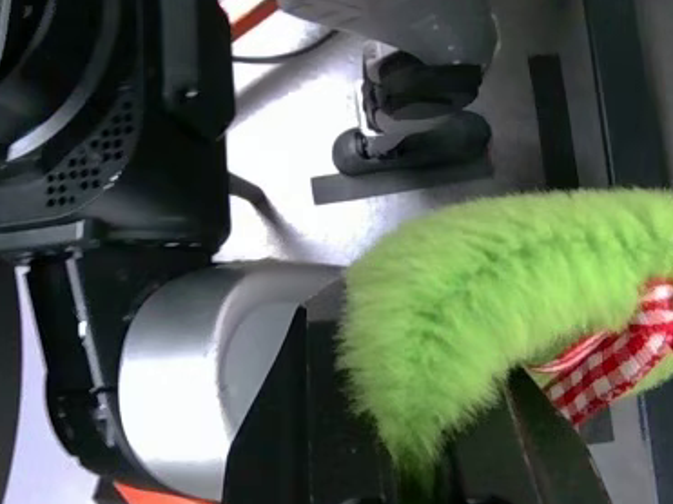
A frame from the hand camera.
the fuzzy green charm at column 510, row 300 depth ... 72 mm.
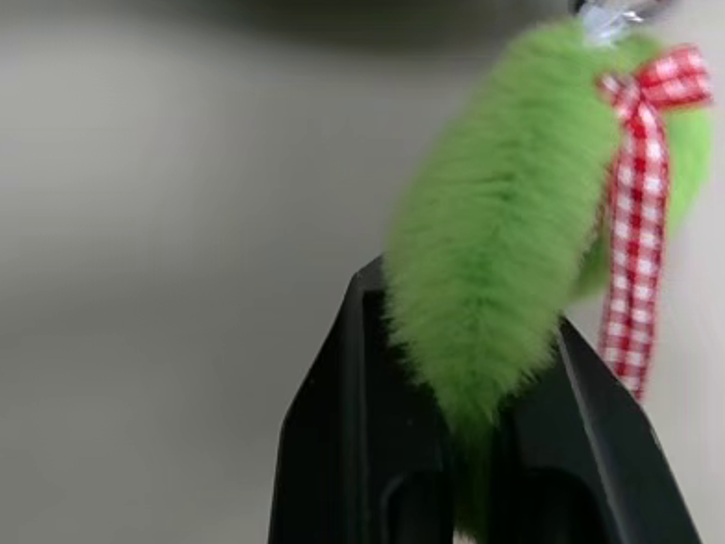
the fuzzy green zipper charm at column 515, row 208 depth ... 67 mm.
